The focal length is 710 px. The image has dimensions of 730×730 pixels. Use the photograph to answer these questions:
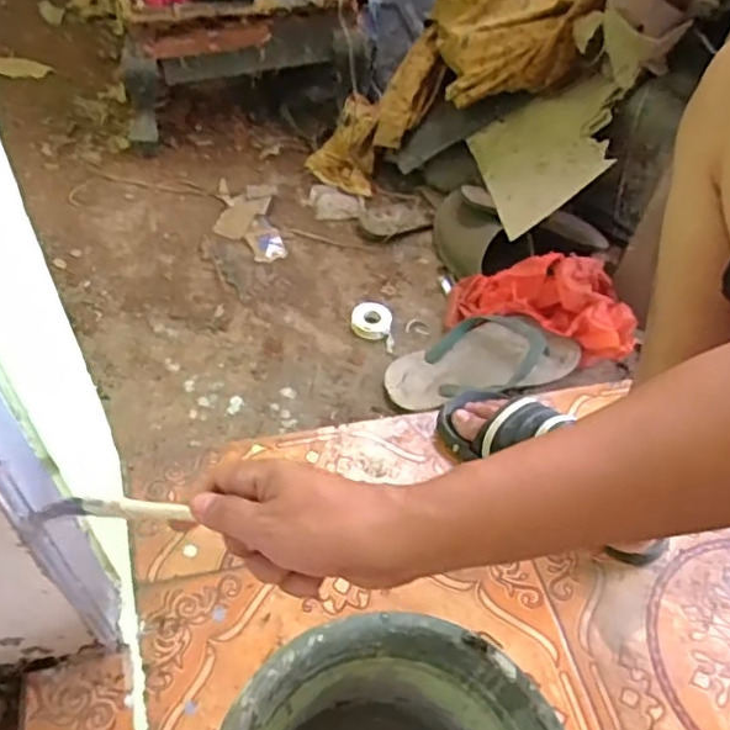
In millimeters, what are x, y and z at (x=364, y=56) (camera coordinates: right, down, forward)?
(-2, -474, 1104)

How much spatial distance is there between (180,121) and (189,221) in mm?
242

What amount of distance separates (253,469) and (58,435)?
0.321m

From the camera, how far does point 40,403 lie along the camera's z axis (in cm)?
61.5

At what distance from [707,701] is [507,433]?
30.9 centimetres

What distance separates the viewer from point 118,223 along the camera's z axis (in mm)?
1034

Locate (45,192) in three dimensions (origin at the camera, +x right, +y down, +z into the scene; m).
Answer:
(-0.487, -0.261, 1.076)

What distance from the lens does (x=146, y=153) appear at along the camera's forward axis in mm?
1125

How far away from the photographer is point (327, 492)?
370 millimetres

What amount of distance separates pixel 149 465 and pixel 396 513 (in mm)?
495

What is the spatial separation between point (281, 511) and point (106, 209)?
83.1 cm

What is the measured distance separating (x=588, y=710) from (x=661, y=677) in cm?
8.3

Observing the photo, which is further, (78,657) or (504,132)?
(504,132)

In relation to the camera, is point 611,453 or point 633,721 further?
point 633,721

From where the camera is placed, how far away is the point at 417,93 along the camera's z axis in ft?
3.525

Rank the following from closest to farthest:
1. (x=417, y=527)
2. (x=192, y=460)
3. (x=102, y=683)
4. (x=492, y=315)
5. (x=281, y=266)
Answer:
(x=417, y=527)
(x=102, y=683)
(x=192, y=460)
(x=492, y=315)
(x=281, y=266)

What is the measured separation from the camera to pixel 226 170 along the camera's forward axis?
1.125 metres

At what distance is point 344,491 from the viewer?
14.57 inches

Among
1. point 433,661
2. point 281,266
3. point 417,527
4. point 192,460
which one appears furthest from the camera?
point 281,266

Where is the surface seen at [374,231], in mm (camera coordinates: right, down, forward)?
(12, -194, 1041)

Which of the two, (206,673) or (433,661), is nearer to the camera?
(433,661)

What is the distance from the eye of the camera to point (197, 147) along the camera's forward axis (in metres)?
1.152

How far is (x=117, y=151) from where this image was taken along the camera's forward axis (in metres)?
1.139
